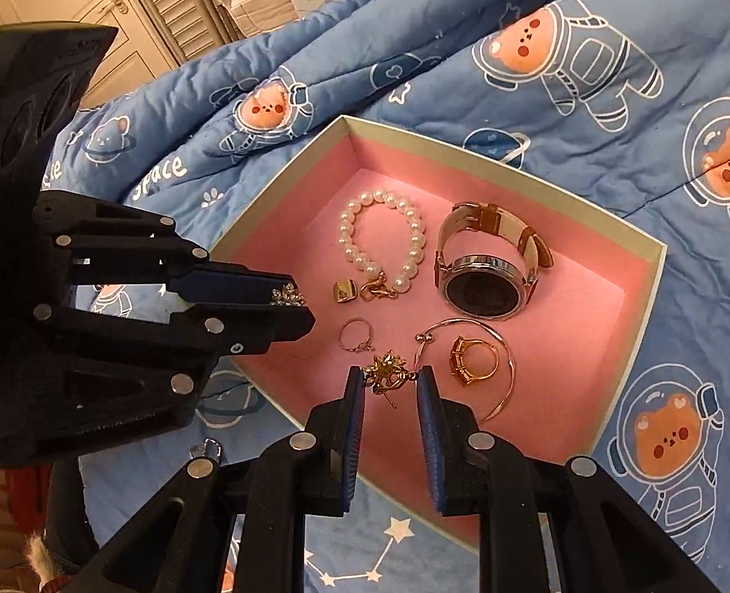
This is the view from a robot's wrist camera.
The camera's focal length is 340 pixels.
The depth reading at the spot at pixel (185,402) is 83 mm.
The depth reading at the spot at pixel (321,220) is 221 mm.
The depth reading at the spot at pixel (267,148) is 262 mm.
